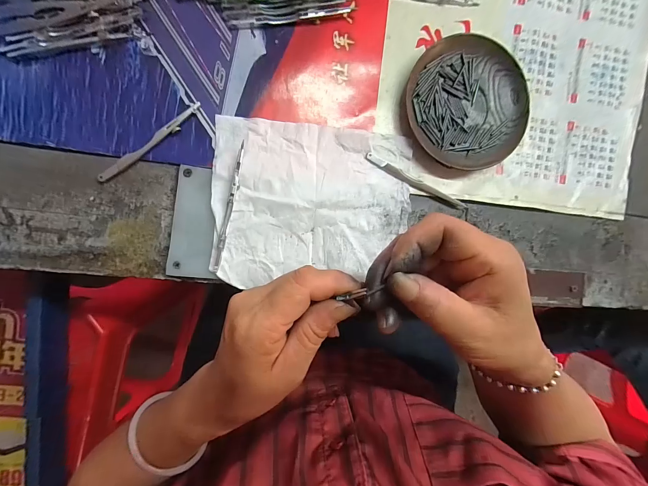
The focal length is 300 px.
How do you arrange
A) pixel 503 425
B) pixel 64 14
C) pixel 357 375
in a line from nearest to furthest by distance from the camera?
pixel 64 14 → pixel 503 425 → pixel 357 375

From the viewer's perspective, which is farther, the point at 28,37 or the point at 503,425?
the point at 503,425

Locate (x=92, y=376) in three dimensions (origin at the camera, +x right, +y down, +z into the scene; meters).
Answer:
(-0.330, 0.190, 0.422)

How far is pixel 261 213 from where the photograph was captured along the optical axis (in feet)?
0.843

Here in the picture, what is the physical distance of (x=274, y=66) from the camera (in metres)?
0.260

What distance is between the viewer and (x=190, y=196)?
0.249 meters

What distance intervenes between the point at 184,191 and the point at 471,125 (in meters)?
0.268

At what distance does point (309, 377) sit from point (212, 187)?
237 millimetres

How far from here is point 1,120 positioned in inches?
9.25

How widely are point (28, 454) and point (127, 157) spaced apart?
1.262 ft

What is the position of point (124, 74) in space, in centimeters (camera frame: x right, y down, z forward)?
(-16.5, -13.9, 24.5)

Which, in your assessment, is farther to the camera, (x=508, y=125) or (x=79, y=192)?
(x=508, y=125)

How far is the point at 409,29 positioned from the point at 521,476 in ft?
1.235

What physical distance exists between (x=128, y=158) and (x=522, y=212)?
0.366 meters

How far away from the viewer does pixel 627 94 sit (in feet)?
1.012

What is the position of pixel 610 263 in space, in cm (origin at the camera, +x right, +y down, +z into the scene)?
(30.9, 2.2, 32.0)

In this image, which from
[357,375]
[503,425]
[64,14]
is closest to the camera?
[64,14]

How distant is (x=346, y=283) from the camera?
17.7cm

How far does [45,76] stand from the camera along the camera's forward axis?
238 millimetres

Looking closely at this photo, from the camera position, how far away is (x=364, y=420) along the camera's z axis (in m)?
0.256

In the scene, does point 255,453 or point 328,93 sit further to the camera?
point 328,93

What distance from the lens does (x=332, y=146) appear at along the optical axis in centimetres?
26.8

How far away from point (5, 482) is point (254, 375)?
54.1cm
